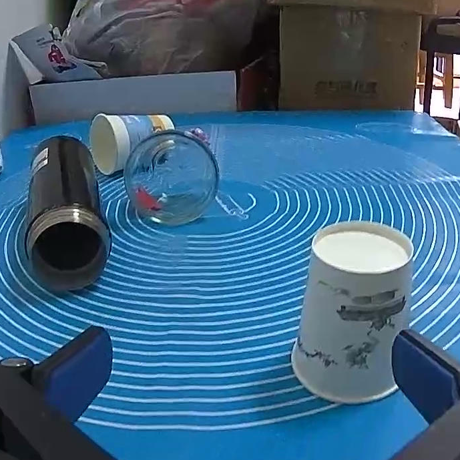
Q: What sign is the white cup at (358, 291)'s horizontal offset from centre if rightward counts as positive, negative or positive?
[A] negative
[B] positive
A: [B] positive
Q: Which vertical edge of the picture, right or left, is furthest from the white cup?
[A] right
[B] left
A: [B] left
